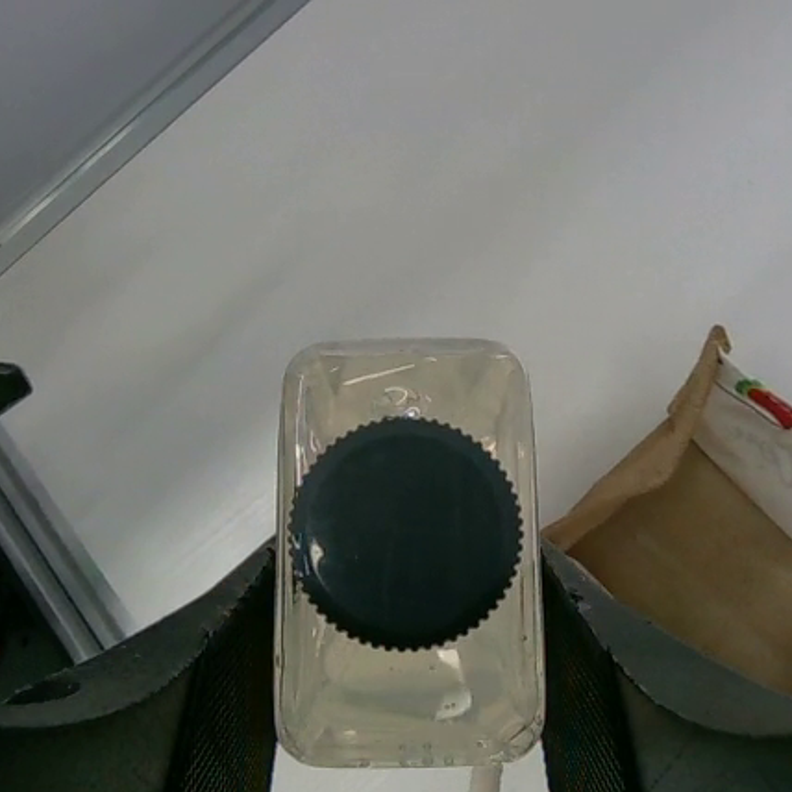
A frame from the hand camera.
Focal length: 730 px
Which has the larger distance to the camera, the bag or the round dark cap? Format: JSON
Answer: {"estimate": "bag"}
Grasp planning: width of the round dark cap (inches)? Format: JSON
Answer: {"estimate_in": 1.3}
